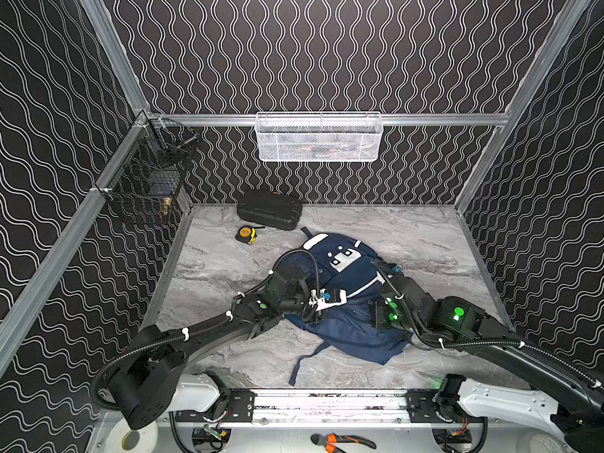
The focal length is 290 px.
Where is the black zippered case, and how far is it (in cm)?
(283, 210), 112.6 cm
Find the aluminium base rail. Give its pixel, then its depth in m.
(425, 407), 0.753 m
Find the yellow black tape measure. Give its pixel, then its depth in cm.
(247, 234), 108.9 cm
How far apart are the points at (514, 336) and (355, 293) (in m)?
0.382
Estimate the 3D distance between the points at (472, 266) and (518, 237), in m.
0.183
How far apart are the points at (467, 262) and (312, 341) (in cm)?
63.7
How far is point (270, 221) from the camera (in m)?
1.106
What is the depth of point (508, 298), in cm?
97.0
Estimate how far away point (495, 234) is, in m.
1.029
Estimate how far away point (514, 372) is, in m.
0.463
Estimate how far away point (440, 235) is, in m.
1.140
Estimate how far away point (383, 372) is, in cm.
81.6
